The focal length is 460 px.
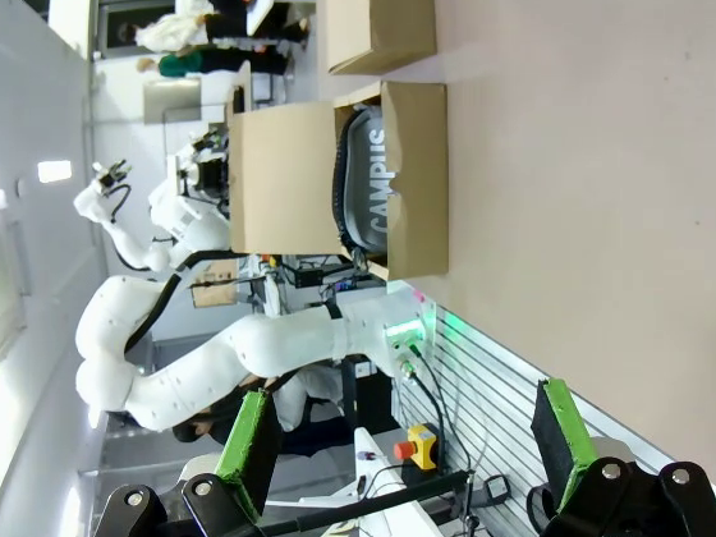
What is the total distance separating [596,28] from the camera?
1.014 feet

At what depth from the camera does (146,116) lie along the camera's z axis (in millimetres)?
4785

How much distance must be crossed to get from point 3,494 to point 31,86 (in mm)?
3036

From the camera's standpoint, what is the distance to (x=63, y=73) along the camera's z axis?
12.059 feet

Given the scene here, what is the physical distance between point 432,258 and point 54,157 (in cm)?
421.3

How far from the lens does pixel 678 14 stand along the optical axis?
0.765 feet

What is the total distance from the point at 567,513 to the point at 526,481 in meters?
0.721

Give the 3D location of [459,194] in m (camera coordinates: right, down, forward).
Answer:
(0.121, -0.089, 0.547)

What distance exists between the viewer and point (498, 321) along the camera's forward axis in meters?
0.503

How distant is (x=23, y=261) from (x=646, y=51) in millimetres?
3676

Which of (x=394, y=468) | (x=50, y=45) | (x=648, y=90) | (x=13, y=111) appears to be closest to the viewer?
(x=648, y=90)

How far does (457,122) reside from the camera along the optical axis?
0.531m

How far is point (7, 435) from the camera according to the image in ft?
7.081

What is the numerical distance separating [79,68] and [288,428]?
4.313m

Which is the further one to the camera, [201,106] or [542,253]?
[201,106]

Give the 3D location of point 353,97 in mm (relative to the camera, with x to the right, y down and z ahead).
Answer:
(-7, -231, 603)

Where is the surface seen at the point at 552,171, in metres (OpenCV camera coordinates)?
(0.176, -0.088, 0.391)

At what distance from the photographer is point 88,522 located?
2.837m

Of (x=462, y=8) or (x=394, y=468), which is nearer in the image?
(x=462, y=8)

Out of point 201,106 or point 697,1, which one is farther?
point 201,106

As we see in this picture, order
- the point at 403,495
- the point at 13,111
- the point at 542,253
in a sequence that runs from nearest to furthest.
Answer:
the point at 542,253 → the point at 403,495 → the point at 13,111

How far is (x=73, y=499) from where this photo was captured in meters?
2.956

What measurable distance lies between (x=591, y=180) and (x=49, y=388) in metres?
3.820
